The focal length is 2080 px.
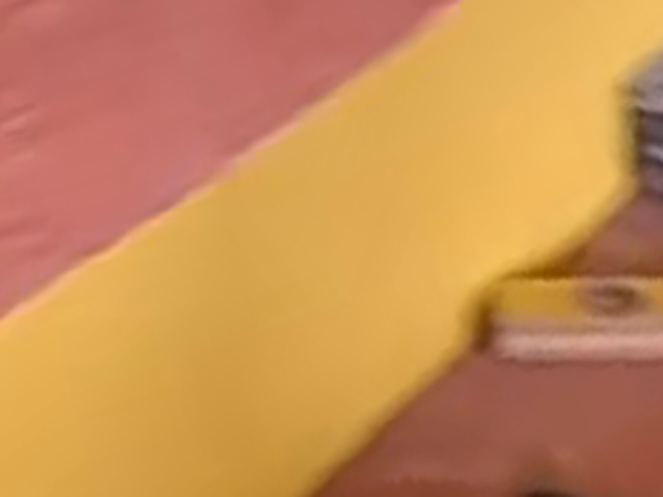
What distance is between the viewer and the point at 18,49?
19.3 centimetres

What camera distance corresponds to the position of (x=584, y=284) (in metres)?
1.107

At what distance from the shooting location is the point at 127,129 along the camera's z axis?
0.697 feet

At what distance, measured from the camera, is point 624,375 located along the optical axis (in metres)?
1.070

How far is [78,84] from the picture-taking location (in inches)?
8.01

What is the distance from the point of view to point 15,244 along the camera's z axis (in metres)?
0.200

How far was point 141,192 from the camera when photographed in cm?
21.7

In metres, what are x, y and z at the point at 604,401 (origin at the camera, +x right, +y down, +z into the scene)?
(0.139, 0.078, 1.058)

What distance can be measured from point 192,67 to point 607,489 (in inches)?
33.27

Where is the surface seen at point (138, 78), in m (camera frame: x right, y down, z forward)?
(-0.020, -0.017, 0.212)

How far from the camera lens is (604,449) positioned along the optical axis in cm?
104.6

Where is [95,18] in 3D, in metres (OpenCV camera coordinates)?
(-0.023, -0.022, 0.203)

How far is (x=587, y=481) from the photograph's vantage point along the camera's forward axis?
1.039 meters
